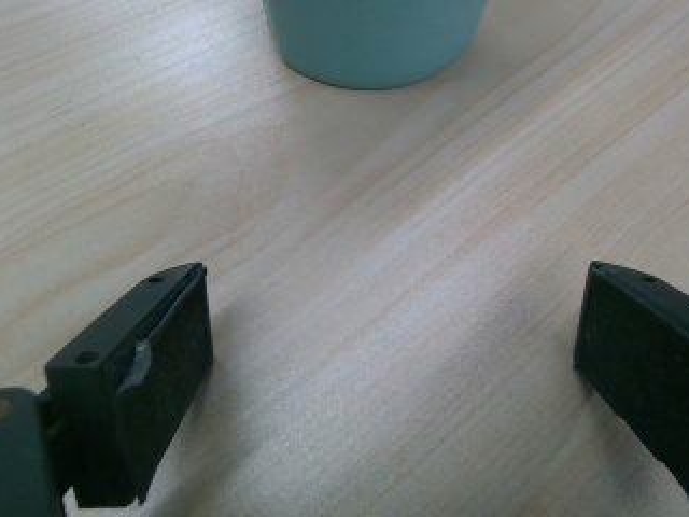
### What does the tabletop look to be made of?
Wood or wood-look laminate

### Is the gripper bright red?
No, the gripper is black.

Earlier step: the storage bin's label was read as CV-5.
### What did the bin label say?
CV-5

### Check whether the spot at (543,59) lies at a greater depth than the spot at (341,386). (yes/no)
yes

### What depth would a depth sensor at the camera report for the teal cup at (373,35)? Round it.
About 12 cm.

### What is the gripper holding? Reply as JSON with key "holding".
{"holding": null}

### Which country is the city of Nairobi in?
Kenya

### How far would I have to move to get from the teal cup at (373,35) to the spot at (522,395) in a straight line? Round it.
10 cm

